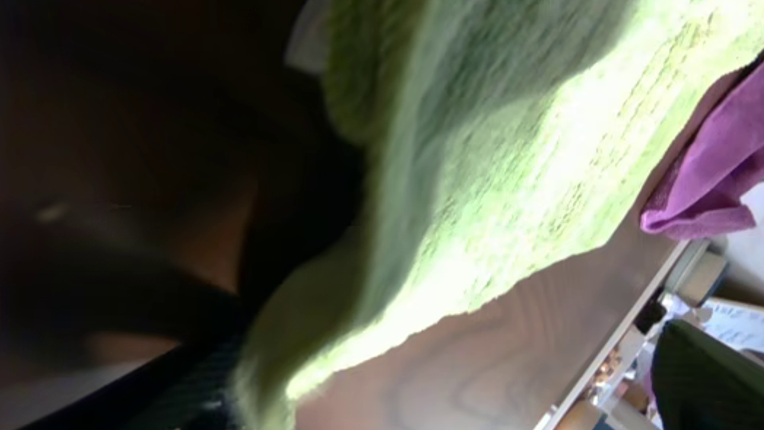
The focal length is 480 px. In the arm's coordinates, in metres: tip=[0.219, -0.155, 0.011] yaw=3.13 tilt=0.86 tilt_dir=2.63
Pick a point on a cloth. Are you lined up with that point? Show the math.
Cloth: pixel (760, 124)
Where the gripper would land if lowered straight down: (346, 248)
Gap right in the image ≈ 0.363 m
Gap up in the image ≈ -0.162 m, ignoring height (the point only appears above the landing spot because of the viewpoint)
Image right, in the arm's axes = (cos(yaw), sin(yaw)) = (cos(3.13), sin(3.13)) = (-1.000, 0.012)
Image up, in the arm's axes = (-sin(yaw), cos(yaw)) = (-0.012, -1.000)
Move = gap right × image right + gap up × image up = 0.363 × (-1.000, 0.012) + (-0.162) × (-0.012, -1.000) = (-0.361, 0.166) m
New position = tip + move = (0.219, -0.155) + (-0.361, 0.166) = (-0.142, 0.011) m
Distance to move = √((-0.361)² + 0.166²) = 0.397 m
Lined up (within 0.02 m)? 0.397 ≥ 0.02, so no
